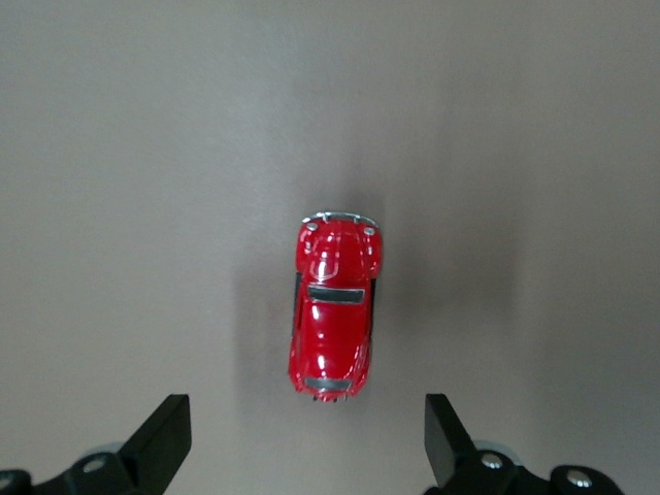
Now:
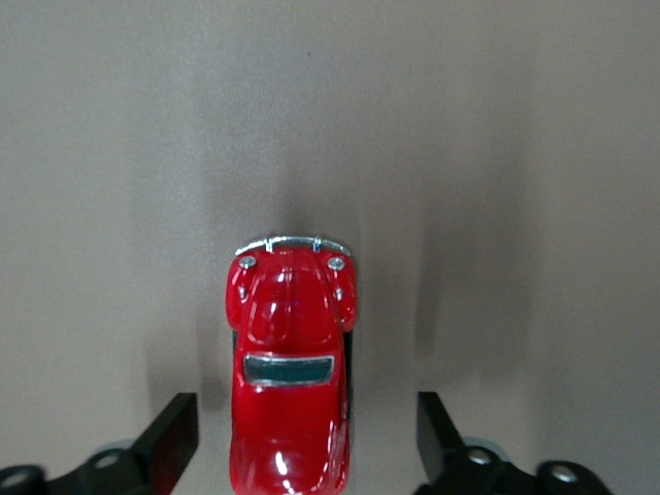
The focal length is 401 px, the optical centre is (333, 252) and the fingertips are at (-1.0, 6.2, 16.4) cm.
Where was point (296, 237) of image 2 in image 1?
[343, 213]
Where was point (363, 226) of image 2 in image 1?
[389, 208]
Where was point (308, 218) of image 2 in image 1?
[352, 199]
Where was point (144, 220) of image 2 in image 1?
[244, 194]
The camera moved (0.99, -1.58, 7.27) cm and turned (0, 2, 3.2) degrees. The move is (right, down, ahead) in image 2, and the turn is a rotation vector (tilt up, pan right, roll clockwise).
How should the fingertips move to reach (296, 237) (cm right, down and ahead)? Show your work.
Same point in image 1: (343, 213)
Lens distortion: small
With the camera's turn undone = (343, 213) rotated by (0, -2, -3.2) degrees = (327, 213)
Shift in x = 327 - 296 = 31 px
Pixels from centre = 327 - 333 = -6 px
Depth = (focal length * move right - pixels from centre * move ahead) / shift = (401 * 0.99 - (-6) * 7.27) / 31 = (396.99 - (-43.62)) / 31 = 440.61 / 31 = 14.2 cm
Right of the camera = (x - centre x) * depth / focal length = (296 - 333) * 14.2 / 401 = -1.3 cm
Down from the camera = (y - centre y) * depth / focal length = (237 - 252) * 14.2 / 401 = -0.5 cm
From the fingertips = (right, down, depth) - fingertips = (-1.3, -0.5, 14.2) - (-1.0, 6.2, 16.4) = (-0.3, -6.7, -2.2) cm
Would closing now pinch that exact spot? no
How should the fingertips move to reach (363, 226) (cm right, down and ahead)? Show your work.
Same point in image 1: (389, 208)
Lens distortion: small
With the camera's turn undone = (389, 208) rotated by (0, -2, -3.2) degrees = (372, 206)
Shift in y = 206 - 226 = -20 px
Pixels from centre = 206 - 252 = -46 px
Depth = (focal length * move down - pixels from centre * move ahead) / shift = (401 * (-1.58) - (-46) * 7.27) / (-20) = (-633.58 - (-334.42)) / (-20) = -299.16 / (-20) = 15.0 cm
Right of the camera = (x - centre x) * depth / focal length = (363 - 333) * 15.0 / 401 = 1.1 cm
Down from the camera = (y - centre y) * depth / focal length = (226 - 252) * 15.0 / 401 = -1.0 cm
From the fingertips = (right, down, depth) - fingertips = (1.1, -1.0, 15.0) - (-1.0, 6.2, 16.4) = (2.1, -7.2, -1.4) cm
Would closing now pinch that exact spot? no
